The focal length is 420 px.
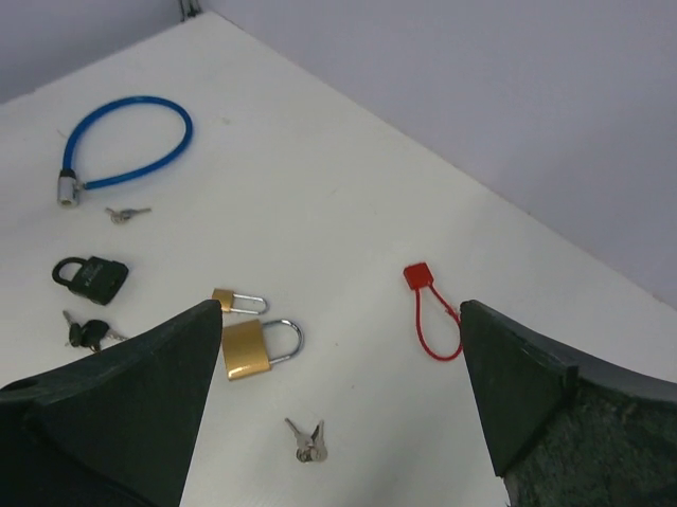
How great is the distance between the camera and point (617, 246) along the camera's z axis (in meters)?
0.605

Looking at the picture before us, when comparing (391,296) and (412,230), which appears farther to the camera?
(412,230)

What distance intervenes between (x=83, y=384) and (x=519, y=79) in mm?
605

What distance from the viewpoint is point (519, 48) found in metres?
0.518

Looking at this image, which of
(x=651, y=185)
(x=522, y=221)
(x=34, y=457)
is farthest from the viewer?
(x=522, y=221)

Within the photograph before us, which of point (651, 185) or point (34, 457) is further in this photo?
point (651, 185)

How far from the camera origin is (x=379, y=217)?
2.100ft

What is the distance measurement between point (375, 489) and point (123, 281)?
15.87 inches

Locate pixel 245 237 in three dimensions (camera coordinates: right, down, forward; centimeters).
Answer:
(-13.4, -2.3, 60.0)

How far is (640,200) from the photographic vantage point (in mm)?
539

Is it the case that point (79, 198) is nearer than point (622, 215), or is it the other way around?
point (622, 215)

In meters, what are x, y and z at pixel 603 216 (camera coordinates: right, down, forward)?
(0.382, -0.053, 0.589)

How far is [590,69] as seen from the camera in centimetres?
48.0

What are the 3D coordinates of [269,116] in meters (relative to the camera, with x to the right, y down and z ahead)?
(-0.121, -0.241, 0.733)

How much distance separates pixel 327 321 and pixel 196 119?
429 mm

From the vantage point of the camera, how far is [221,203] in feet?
2.055

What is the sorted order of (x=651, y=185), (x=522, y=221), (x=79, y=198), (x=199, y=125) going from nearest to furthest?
(x=651, y=185) → (x=79, y=198) → (x=522, y=221) → (x=199, y=125)

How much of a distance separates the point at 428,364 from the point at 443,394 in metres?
0.040

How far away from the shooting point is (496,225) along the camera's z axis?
2.141 ft

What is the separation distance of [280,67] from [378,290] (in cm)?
50.3

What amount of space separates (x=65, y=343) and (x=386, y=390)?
39.4cm

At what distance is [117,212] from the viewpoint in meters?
0.599

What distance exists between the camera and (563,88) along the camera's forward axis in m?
0.515
